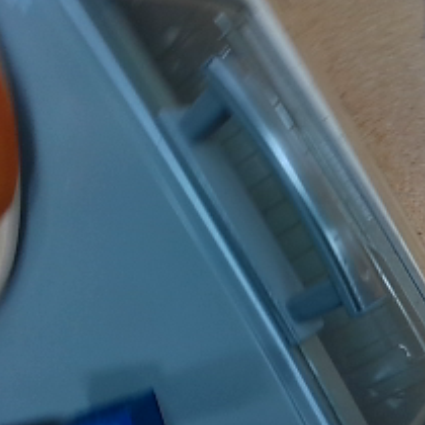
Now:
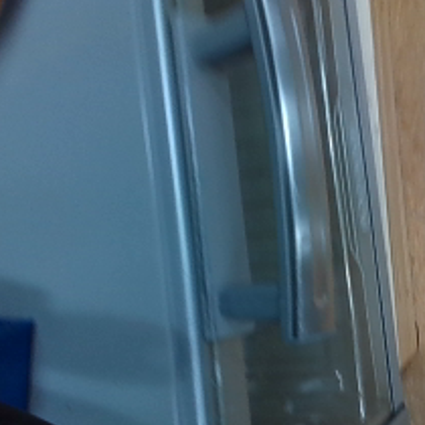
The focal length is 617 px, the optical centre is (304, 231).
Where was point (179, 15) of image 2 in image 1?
[162, 112]
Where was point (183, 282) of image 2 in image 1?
[255, 310]
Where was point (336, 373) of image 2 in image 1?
[400, 345]
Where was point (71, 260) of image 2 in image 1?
[159, 333]
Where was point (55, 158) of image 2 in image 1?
[113, 261]
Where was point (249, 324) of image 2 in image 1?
[319, 321]
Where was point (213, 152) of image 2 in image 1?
[234, 203]
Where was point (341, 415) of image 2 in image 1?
[419, 378]
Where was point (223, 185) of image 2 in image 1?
[252, 224]
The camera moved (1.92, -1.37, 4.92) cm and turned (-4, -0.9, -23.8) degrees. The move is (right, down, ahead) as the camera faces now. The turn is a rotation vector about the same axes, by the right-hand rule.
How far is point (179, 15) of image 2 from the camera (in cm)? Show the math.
In image 1: (162, 112)
Lens distortion: small
With the camera's turn undone = (162, 112) rotated by (4, 0.9, 23.8) degrees = (239, 22)
Parallax in x = 239 - 179 = 60 px
Pixels from centre = 239 - 304 = -65 px
Depth = (focal length × move right - pixels from centre × move ahead) / parallax = (617 × 1.92 - (-65) × 4.92) / 60 = (1184.64 - (-319.8)) / 60 = 1504.44 / 60 = 25.1 cm
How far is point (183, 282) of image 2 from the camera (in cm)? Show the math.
In image 1: (255, 310)
Lens distortion: small
With the camera's turn undone = (255, 310) rotated by (4, 0.9, 23.8) degrees = (246, 243)
Parallax in x = 246 - 183 = 63 px
Pixels from centre = 246 - 304 = -58 px
Depth = (focal length × move right - pixels from centre × move ahead) / parallax = (617 × 1.92 - (-58) × 4.92) / 63 = (1184.64 - (-285.36)) / 63 = 1470 / 63 = 23.3 cm
